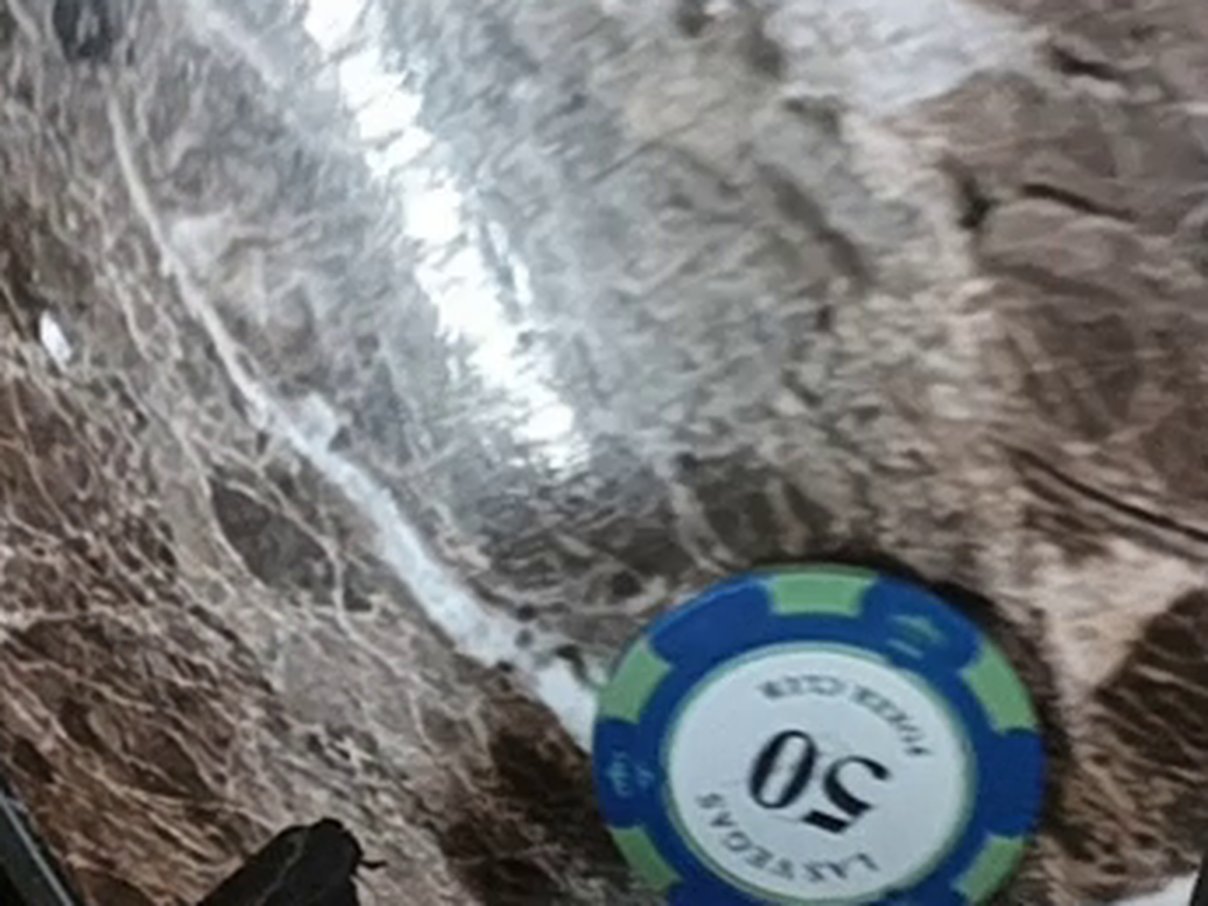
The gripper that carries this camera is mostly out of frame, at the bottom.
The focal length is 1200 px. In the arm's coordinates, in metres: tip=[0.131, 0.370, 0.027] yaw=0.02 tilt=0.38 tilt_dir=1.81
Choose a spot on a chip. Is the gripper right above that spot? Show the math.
Chip: at (814, 746)
Where the gripper would land: (787, 860)
Gap right in the picture ≈ 0.002 m
Gap up in the picture ≈ 0.012 m
Picture right, in the arm's axes = (cos(yaw), sin(yaw)) = (cos(0.02), sin(0.02)) = (1.000, 0.020)
Picture up, in the arm's axes = (-sin(yaw), cos(yaw)) = (-0.020, 1.000)
Move = gap right * picture right + gap up * picture up = 0.002 * (1.000, 0.020) + 0.012 * (-0.020, 1.000) = (0.002, 0.012) m
Goal = tip + move = (0.131, 0.370) + (0.002, 0.012) = (0.133, 0.382) m
Distance to move = sqrt(0.002^2 + 0.012^2) = 0.012 m
Lined up (within 0.02 m)? 0.012 < 0.02, so yes
